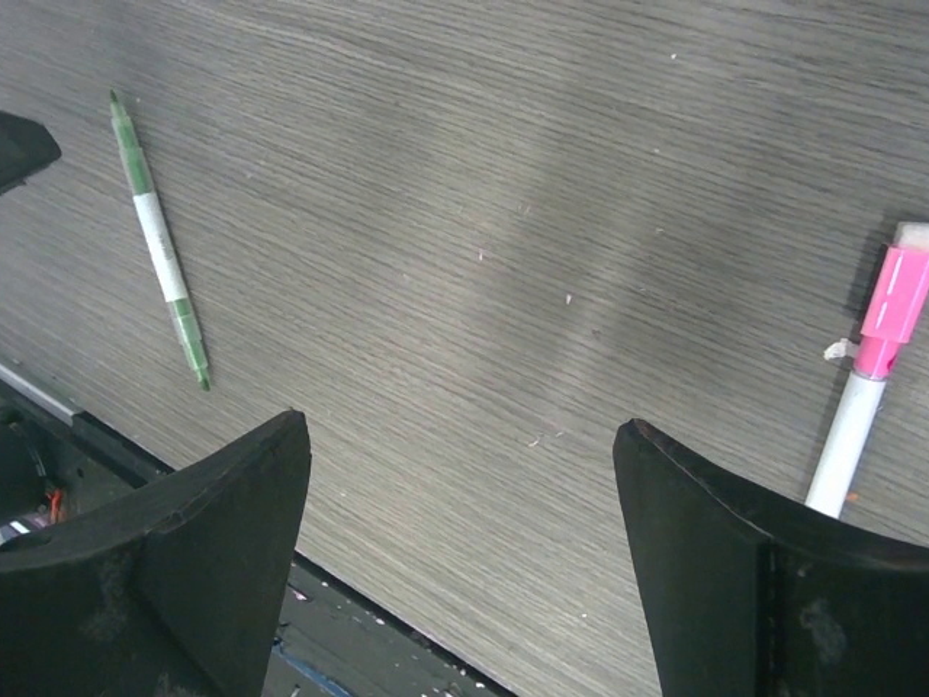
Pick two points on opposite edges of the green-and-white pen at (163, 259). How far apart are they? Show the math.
Real size ≈ 13.9 cm
Endpoints: (110, 90), (205, 389)
Size in pixels = √((205 - 110)² + (389 - 90)²) = 314 px
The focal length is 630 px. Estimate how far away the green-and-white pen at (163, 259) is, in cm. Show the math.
Distance = focal length · real size / size in pixels = 630 · 13.9 / 314 = 27.9 cm
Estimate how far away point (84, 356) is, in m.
0.342
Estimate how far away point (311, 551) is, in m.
0.303
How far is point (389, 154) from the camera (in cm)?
22.6
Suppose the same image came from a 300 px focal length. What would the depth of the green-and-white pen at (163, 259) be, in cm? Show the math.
Distance = focal length · real size / size in pixels = 300 · 13.9 / 314 = 13.3 cm
